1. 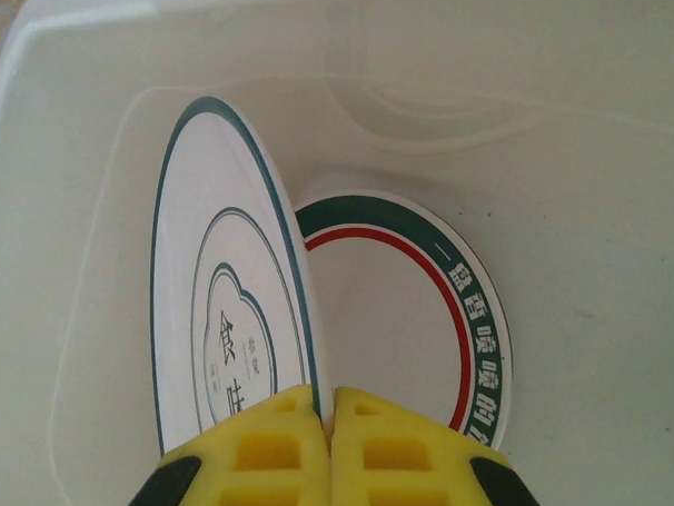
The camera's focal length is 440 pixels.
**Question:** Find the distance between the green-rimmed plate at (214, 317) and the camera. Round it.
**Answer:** around 17 cm

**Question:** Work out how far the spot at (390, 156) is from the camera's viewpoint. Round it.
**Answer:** around 27 cm

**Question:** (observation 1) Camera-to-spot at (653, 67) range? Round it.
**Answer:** around 19 cm

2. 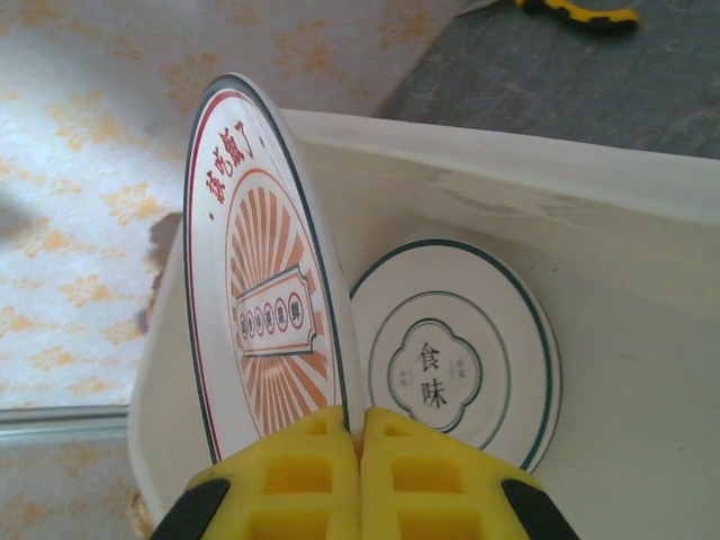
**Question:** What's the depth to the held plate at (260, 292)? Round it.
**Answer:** around 17 cm

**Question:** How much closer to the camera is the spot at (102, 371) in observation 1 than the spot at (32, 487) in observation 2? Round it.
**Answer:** 36 cm

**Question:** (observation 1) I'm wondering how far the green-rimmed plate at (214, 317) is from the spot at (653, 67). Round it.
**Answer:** around 22 cm

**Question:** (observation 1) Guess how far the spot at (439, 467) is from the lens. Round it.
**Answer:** around 6 cm

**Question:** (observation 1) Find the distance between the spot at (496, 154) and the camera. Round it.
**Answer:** around 23 cm

